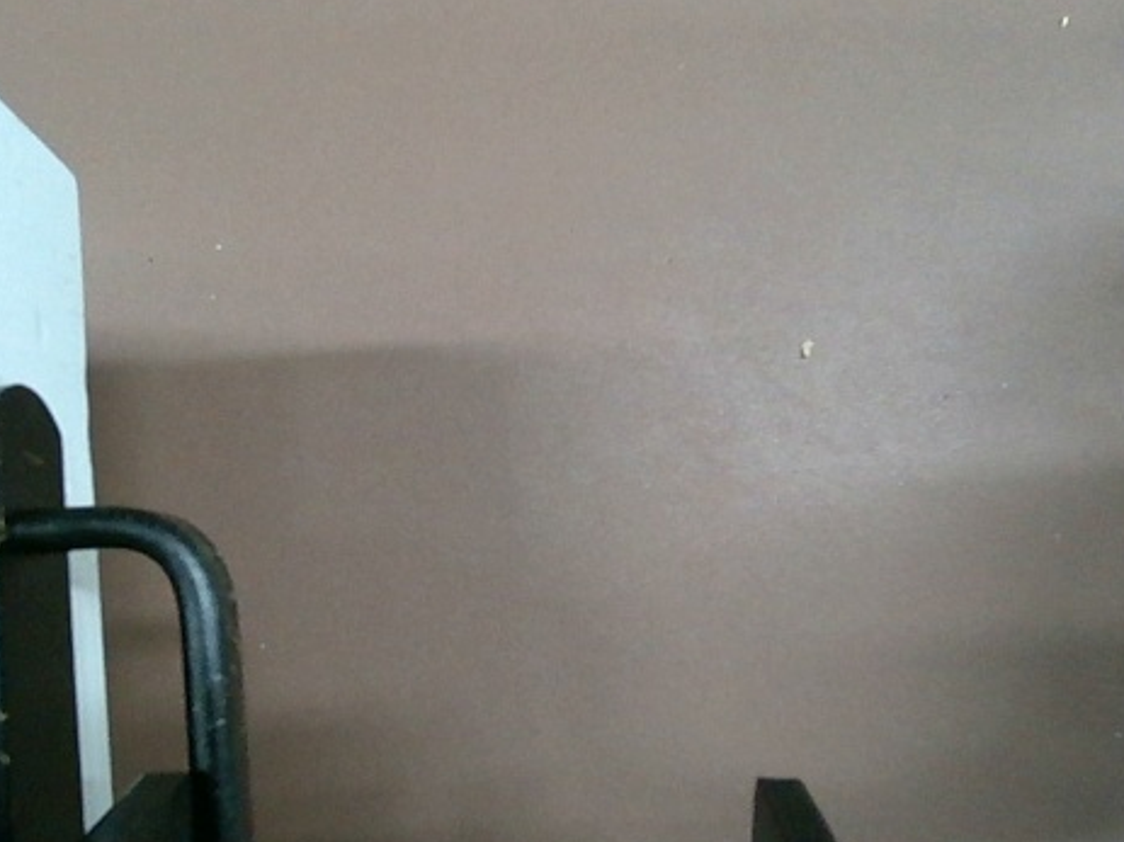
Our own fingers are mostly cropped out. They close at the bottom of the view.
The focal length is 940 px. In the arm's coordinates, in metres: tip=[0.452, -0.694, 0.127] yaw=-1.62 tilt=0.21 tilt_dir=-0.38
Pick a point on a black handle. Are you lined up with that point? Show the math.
Black handle: pixel (205, 736)
Going straight down, the gripper lands at: (477, 719)
Gap right in the image ≈ -0.042 m
Gap up in the image ≈ 0.021 m
Image right, in the arm's axes = (cos(yaw), sin(yaw)) = (cos(-1.62), sin(-1.62)) = (-0.049, -0.999)
Image up, in the arm's axes = (-sin(yaw), cos(yaw)) = (0.999, -0.049)
Move = gap right * image right + gap up * image up = -0.042 * (-0.049, -0.999) + 0.021 * (0.999, -0.049) = (0.023, 0.041) m
Goal = tip + move = (0.452, -0.694) + (0.023, 0.041) = (0.475, -0.653) m
Distance to move = sqrt(0.023^2 + 0.041^2) = 0.047 m
Lined up (within 0.02 m)? 0.047 >= 0.02, so no
